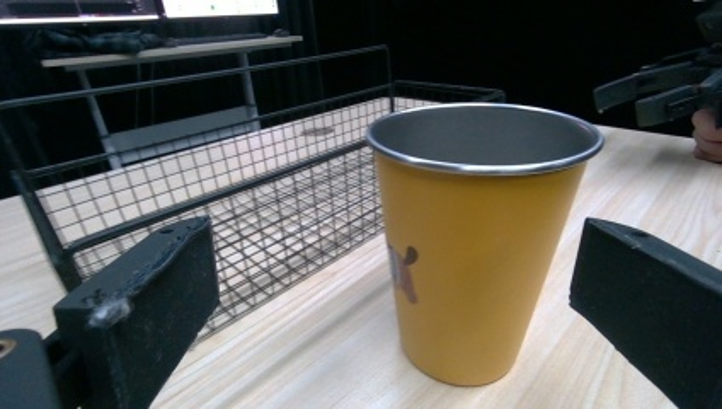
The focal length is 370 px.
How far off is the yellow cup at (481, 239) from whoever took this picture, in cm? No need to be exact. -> About 12cm from the camera.
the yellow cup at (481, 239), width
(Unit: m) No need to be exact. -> Around 0.07m, I'd say.
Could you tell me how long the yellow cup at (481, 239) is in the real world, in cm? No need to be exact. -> My estimate is 12cm.
